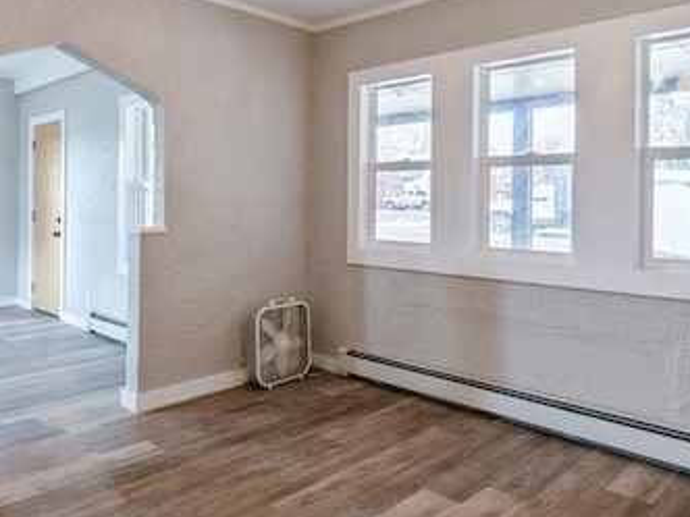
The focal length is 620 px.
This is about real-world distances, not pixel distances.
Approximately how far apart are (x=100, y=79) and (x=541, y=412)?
4.65m

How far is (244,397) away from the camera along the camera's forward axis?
399cm

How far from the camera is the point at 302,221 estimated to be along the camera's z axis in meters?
4.64

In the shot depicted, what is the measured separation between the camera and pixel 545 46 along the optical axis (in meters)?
3.41

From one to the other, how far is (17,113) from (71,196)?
162cm

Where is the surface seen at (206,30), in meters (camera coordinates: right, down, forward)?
(-0.90, -1.49, 3.82)

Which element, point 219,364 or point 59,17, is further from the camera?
point 219,364

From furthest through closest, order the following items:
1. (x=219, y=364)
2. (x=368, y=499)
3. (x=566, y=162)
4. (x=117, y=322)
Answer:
(x=117, y=322)
(x=219, y=364)
(x=566, y=162)
(x=368, y=499)

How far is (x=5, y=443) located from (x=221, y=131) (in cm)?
220

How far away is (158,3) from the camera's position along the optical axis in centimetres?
353

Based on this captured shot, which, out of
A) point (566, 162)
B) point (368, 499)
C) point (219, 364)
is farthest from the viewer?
point (219, 364)

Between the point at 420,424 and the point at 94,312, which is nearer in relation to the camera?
the point at 420,424

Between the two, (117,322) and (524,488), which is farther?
(117,322)

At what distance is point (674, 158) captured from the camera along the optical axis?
312 cm

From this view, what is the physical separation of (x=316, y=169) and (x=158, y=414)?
81.0 inches

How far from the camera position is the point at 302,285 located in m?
4.68

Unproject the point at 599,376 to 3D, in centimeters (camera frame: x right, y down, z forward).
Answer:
(129, 59, 342)

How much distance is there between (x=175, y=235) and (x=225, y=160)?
616 millimetres

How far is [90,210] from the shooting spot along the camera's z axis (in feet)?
19.0

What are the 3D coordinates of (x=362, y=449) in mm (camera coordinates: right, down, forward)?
(72, 958, 3276)

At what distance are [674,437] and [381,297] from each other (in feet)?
5.95

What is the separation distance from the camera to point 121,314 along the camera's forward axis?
5.42 metres

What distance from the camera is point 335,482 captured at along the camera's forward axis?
2901 millimetres
